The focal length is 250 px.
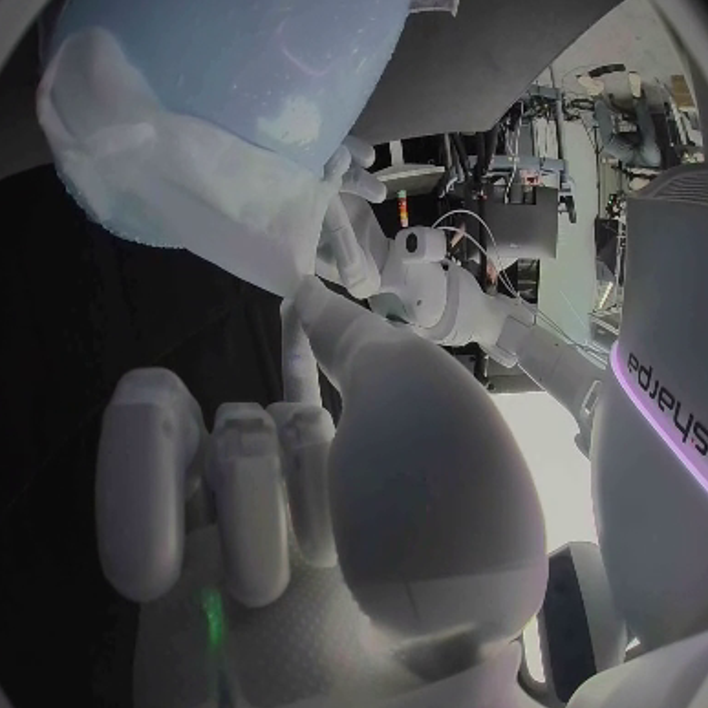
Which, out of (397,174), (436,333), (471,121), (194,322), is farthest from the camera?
(397,174)

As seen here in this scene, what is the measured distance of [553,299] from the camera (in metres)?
2.345

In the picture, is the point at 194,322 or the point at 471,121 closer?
the point at 471,121

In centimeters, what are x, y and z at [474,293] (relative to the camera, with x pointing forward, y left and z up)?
(36.0, -18.9, 7.8)

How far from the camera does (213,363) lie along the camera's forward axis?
29.40 inches

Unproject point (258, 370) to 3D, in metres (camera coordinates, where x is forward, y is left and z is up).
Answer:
(1.002, 0.405, -0.053)

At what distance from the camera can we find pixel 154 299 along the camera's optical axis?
1.715 feet

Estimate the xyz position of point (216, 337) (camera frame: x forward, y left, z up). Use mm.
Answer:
(762, 466, 52)

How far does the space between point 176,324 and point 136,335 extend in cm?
13.5

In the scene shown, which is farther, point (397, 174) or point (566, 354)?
point (397, 174)

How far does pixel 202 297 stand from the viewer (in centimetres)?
69.5

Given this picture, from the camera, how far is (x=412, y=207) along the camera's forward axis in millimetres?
2188

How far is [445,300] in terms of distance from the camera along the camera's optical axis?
317mm

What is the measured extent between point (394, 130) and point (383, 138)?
3.5 cm

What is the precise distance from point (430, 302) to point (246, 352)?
0.815 m

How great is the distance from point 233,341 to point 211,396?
0.191m

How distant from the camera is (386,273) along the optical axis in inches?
10.76

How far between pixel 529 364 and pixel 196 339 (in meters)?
0.876

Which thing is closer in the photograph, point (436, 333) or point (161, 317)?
point (436, 333)

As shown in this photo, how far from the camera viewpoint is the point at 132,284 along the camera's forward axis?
455mm

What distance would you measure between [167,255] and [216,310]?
0.239 metres

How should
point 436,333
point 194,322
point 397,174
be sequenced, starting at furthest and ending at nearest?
point 397,174 > point 194,322 > point 436,333

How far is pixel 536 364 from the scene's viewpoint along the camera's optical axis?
0.400 m
